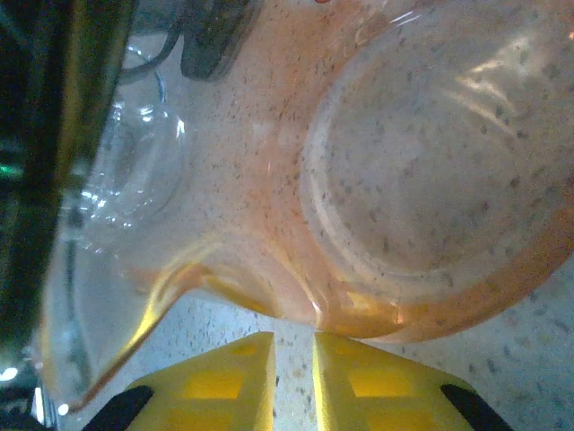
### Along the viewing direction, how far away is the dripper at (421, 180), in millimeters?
About 98 mm.

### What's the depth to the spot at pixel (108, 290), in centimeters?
About 21.7 cm.

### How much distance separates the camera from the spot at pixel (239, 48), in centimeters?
About 20.2 cm.

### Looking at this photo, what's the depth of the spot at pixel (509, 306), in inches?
About 3.0 in.

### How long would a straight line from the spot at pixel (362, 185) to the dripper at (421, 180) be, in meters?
About 0.021 m.

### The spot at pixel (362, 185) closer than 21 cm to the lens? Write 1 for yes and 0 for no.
1

